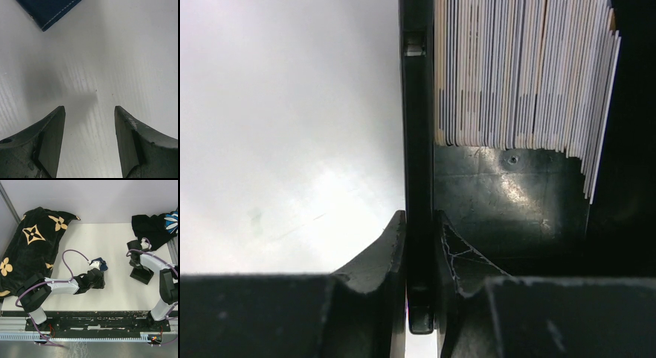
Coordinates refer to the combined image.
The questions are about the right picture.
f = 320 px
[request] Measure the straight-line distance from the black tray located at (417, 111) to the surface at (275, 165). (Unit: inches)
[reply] It's about 4.7 inches.
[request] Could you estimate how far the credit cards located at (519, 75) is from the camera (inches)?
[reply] It's about 6.6 inches away.
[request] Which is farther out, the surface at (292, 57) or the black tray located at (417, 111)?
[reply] The surface at (292, 57) is further away.
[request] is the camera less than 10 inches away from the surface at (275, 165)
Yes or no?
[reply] Yes
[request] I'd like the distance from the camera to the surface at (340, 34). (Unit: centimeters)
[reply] The camera is 16.7 centimeters from the surface at (340, 34).
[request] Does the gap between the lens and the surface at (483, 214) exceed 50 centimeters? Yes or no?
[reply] No
